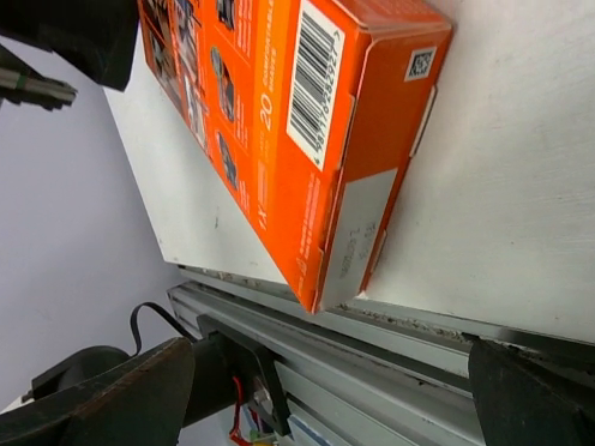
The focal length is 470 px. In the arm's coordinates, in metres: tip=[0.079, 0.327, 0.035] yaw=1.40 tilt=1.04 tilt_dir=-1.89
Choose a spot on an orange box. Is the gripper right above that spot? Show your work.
Orange box: at (304, 95)
Where the gripper would land: (397, 310)
Offset right in the picture ≈ -0.017 m
Offset up in the picture ≈ 0.072 m
Picture right, in the arm's axes = (cos(yaw), sin(yaw)) = (cos(1.40), sin(1.40)) = (0.170, 0.985)
Picture up, in the arm's axes = (-sin(yaw), cos(yaw)) = (-0.985, 0.170)
Move = offset right · picture right + offset up · picture up = -0.017 · (0.170, 0.985) + 0.072 · (-0.985, 0.170) = (-0.074, -0.005) m
Target = tip + move = (0.079, 0.327) + (-0.074, -0.005) = (0.005, 0.322) m
Length of the move = √((-0.074)² + (-0.005)²) = 0.074 m
Lined up (within 0.02 m)? 0.074 ≥ 0.02, so no
